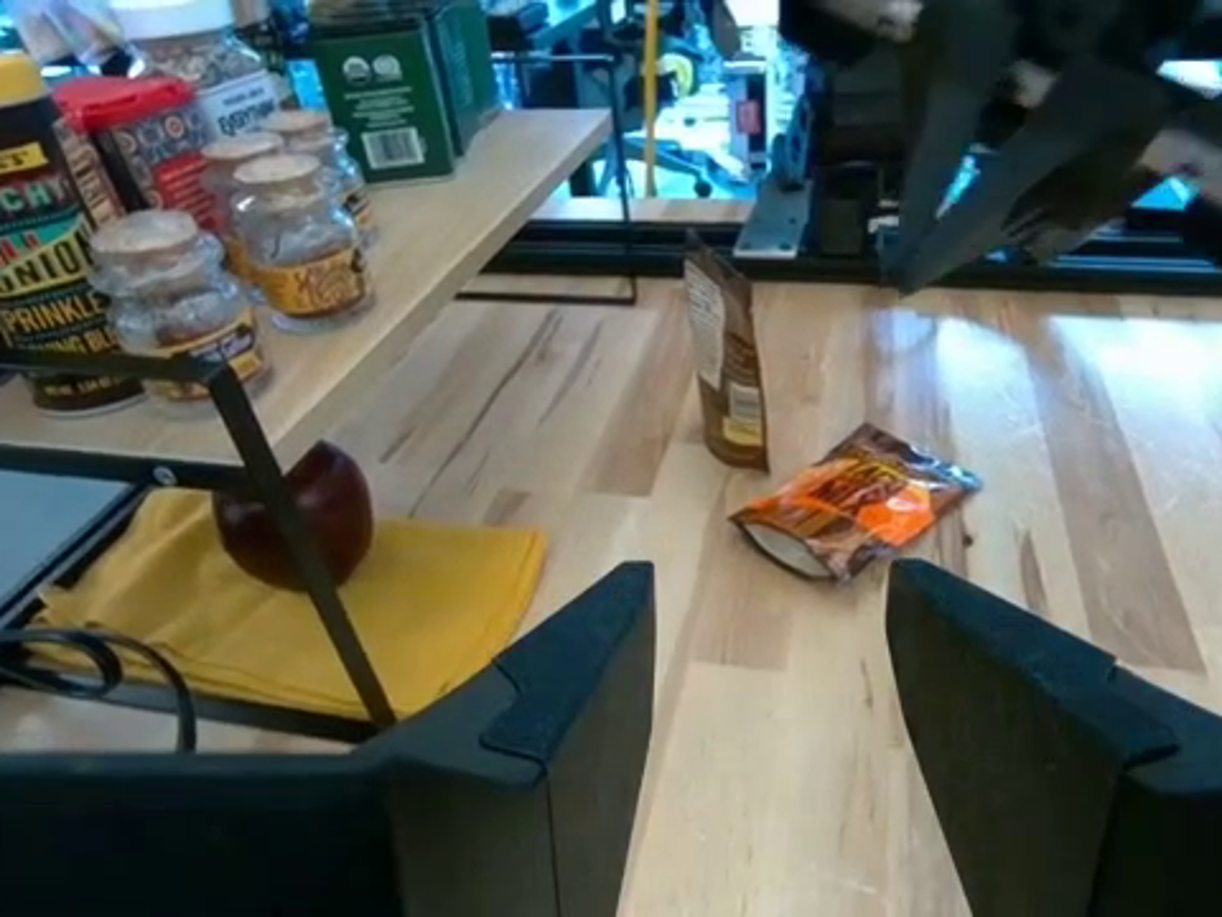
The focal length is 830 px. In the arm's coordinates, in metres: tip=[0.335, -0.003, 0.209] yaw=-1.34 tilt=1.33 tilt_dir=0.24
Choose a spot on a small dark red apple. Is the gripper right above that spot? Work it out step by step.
Small dark red apple: pixel (327, 482)
Going straight down, the gripper lands: below the picture
Error right in the picture ~ -0.182 m
Error up in the picture ~ 0.234 m
Picture right, in the arm's axes = (cos(yaw), sin(yaw)) = (cos(-1.34), sin(-1.34)) = (0.229, -0.973)
Picture up, in the arm's axes = (-sin(yaw), cos(yaw)) = (0.973, 0.229)
Move = error right * picture right + error up * picture up = -0.182 * (0.229, -0.973) + 0.234 * (0.973, 0.229) = (0.186, 0.231) m
Target = tip + move = (0.335, -0.003) + (0.186, 0.231) = (0.521, 0.228) m
Distance to move = sqrt(0.186**2 + 0.231**2) = 0.297 m
Lined up (within 0.02 m)? 0.297 >= 0.02, so no
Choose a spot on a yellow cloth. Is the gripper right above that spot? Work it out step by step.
Yellow cloth: pixel (439, 587)
Going straight down, the gripper lands: below the picture
Error right in the picture ~ -0.140 m
Error up in the picture ~ 0.225 m
Picture right, in the arm's axes = (cos(yaw), sin(yaw)) = (cos(-1.34), sin(-1.34)) = (0.229, -0.973)
Picture up, in the arm's axes = (-sin(yaw), cos(yaw)) = (0.973, 0.229)
Move = error right * picture right + error up * picture up = -0.140 * (0.229, -0.973) + 0.225 * (0.973, 0.229) = (0.187, 0.188) m
Target = tip + move = (0.335, -0.003) + (0.187, 0.188) = (0.522, 0.185) m
Distance to move = sqrt(0.187**2 + 0.188**2) = 0.265 m
Lined up (within 0.02 m)? 0.265 >= 0.02, so no
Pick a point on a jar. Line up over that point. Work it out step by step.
Jar: pixel (304, 245)
Going straight down, the gripper lands: below the picture
Error right in the picture ~ -0.152 m
Error up in the picture ~ 0.219 m
Picture right, in the arm's axes = (cos(yaw), sin(yaw)) = (cos(-1.34), sin(-1.34)) = (0.229, -0.973)
Picture up, in the arm's axes = (-sin(yaw), cos(yaw)) = (0.973, 0.229)
Move = error right * picture right + error up * picture up = -0.152 * (0.229, -0.973) + 0.219 * (0.973, 0.229) = (0.178, 0.198) m
Target = tip + move = (0.335, -0.003) + (0.178, 0.198) = (0.513, 0.195) m
Distance to move = sqrt(0.178**2 + 0.198**2) = 0.266 m
Lined up already (within 0.02 m)? 0.266 >= 0.02, so no
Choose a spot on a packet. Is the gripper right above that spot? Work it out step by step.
Packet: pixel (859, 505)
Going straight down, the gripper lands: below the picture
Error right in the picture ~ 0.071 m
Error up in the picture ~ 0.264 m
Picture right, in the arm's axes = (cos(yaw), sin(yaw)) = (cos(-1.34), sin(-1.34)) = (0.229, -0.973)
Picture up, in the arm's axes = (-sin(yaw), cos(yaw)) = (0.973, 0.229)
Move = error right * picture right + error up * picture up = 0.071 * (0.229, -0.973) + 0.264 * (0.973, 0.229) = (0.273, -0.009) m
Target = tip + move = (0.335, -0.003) + (0.273, -0.009) = (0.608, -0.012) m
Distance to move = sqrt(0.273**2 + (-0.009)**2) = 0.273 m
Lined up (within 0.02 m)? 0.273 >= 0.02, so no
